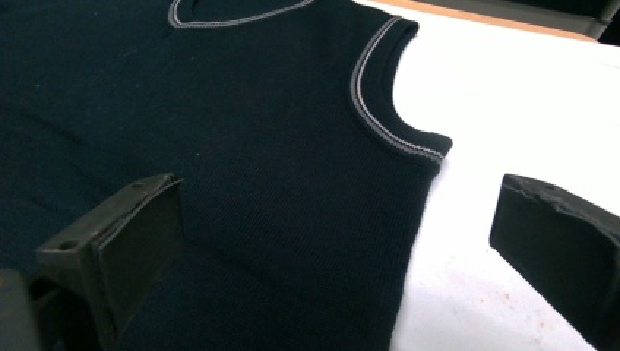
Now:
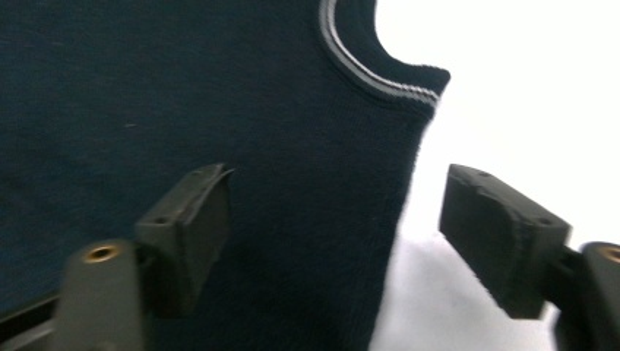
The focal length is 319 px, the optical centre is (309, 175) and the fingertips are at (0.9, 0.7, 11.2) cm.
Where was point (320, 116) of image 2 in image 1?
[350, 163]
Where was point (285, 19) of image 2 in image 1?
[323, 87]
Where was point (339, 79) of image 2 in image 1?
[366, 137]
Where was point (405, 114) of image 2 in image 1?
[418, 168]
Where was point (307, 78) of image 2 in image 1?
[340, 133]
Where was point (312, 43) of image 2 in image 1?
[344, 107]
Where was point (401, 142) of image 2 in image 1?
[414, 188]
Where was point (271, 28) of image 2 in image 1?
[311, 92]
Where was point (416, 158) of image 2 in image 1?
[426, 201]
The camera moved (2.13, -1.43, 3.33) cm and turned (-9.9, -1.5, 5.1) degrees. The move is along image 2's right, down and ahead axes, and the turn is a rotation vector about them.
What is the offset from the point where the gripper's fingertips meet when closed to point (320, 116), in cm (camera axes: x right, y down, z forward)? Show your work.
Same point in image 1: (350, 163)
Lens distortion: small
With the camera's turn undone = (350, 163) rotated by (9.9, 1.5, -5.1) degrees = (356, 103)
Parallax in x = 356 - 320 = 36 px
Pixels from centre = 356 - 309 = 47 px
Depth = (focal length * move right - pixels from centre * move ahead) / parallax = (319 * 2.13 - 47 * 3.33) / 36 = (679.47 - 156.51) / 36 = 522.96 / 36 = 14.5 cm
Right of the camera = (x - centre x) * depth / focal length = (320 - 309) * 14.5 / 319 = 0.5 cm
Down from the camera = (y - centre y) * depth / focal length = (116 - 175) * 14.5 / 319 = -2.7 cm
From the fingertips = (right, down, depth) - fingertips = (0.5, -2.7, 14.5) - (0.9, 0.7, 11.2) = (-0.4, -3.4, 3.3) cm
Between the fingers? no
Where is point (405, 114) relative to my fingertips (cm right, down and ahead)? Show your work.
Same point in image 1: (418, 168)
Lens distortion: small
With the camera's turn undone = (418, 168) rotated by (9.9, 1.5, -5.1) degrees = (426, 101)
Parallax in x = 426 - 405 = 21 px
Pixels from centre = 426 - 309 = 117 px
Depth = (focal length * move right - pixels from centre * move ahead) / parallax = (319 * 2.13 - 117 * 3.33) / 21 = (679.47 - 389.61) / 21 = 289.86 / 21 = 13.8 cm
Right of the camera = (x - centre x) * depth / focal length = (405 - 309) * 13.8 / 319 = 4.2 cm
Down from the camera = (y - centre y) * depth / focal length = (114 - 175) * 13.8 / 319 = -2.6 cm
From the fingertips = (right, down, depth) - fingertips = (4.2, -2.6, 13.8) - (0.9, 0.7, 11.2) = (3.3, -3.3, 2.6) cm
Between the fingers? no
